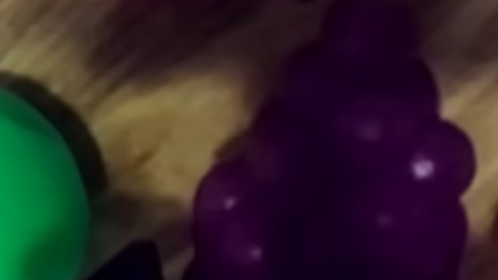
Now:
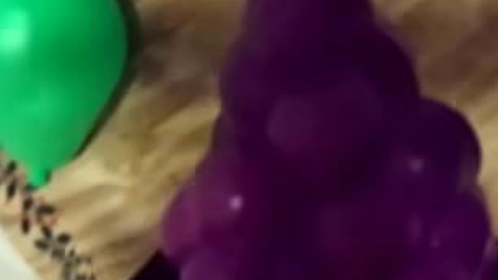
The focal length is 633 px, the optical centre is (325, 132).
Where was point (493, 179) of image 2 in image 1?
out of view
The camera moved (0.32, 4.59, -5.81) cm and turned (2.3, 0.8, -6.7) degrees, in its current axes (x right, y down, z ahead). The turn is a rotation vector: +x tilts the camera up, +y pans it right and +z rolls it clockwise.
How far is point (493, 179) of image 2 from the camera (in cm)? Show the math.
Same point in image 1: out of view, so can't triangulate
Depth by eye ≈ 22.6 cm
